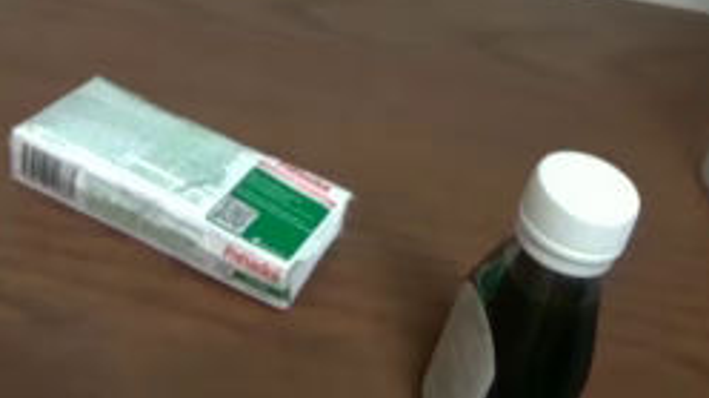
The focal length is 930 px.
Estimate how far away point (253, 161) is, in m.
0.356
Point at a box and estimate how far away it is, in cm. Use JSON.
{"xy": [210, 201], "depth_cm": 33.4}
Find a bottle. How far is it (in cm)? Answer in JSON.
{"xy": [516, 347], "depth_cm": 25.9}
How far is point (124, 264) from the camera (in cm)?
33.9
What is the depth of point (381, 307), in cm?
35.2
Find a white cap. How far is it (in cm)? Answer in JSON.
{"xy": [578, 204], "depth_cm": 24.3}
